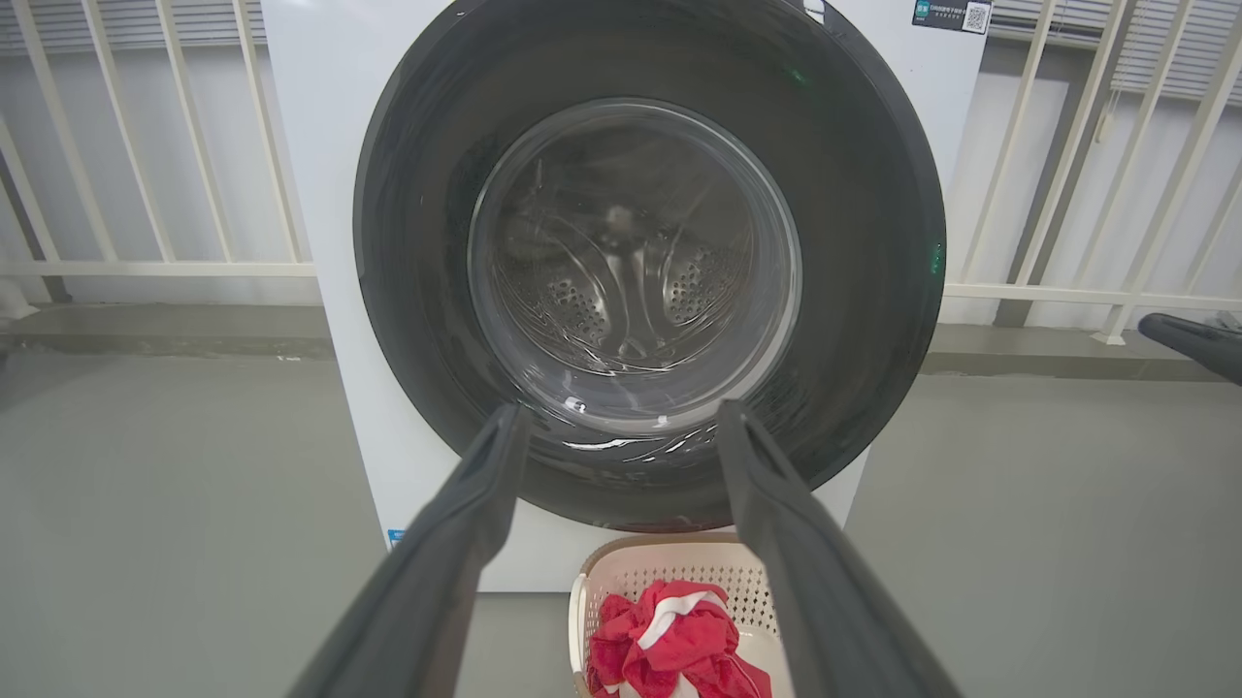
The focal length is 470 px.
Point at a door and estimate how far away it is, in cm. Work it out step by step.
Pixel: (873, 242)
Opposite edges: (356, 265), (944, 265)
Apparent size = 944 - 356 = 588 px
Real size ≈ 48.8 cm
Depth = focal length * real size / apparent size = 470 * 48.8 / 588 = 39.0 cm
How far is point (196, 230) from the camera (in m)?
1.337
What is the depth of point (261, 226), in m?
1.335
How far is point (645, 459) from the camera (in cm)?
51.8
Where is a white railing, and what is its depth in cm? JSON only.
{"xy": [145, 267], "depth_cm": 135.1}
